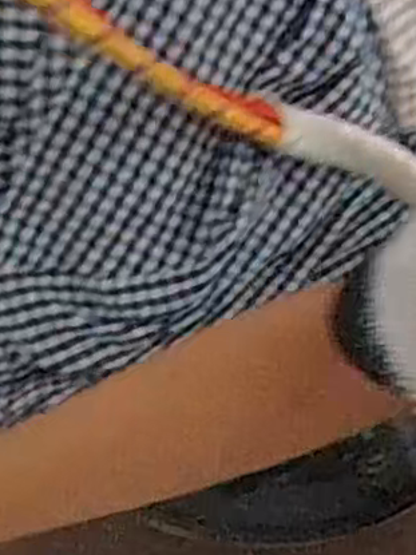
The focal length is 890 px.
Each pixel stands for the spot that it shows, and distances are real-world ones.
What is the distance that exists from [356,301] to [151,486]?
0.137 metres

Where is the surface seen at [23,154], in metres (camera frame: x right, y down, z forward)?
(-0.117, -0.077, 0.567)

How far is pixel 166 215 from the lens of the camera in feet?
1.978

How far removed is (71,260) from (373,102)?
238 mm

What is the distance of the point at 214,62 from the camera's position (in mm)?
576

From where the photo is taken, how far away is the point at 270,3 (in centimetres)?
58.4

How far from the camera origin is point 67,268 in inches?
23.99

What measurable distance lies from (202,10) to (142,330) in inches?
8.48

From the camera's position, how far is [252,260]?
25.49 inches

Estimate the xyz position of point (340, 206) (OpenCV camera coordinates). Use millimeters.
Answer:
(103, -54, 692)

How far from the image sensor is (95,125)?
563 mm

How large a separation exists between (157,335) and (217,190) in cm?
11.0

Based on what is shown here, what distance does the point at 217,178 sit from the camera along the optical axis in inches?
23.76

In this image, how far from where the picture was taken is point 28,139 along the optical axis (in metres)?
0.565

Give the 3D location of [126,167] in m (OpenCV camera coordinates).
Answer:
(-0.053, -0.070, 0.581)

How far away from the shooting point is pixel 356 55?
607mm
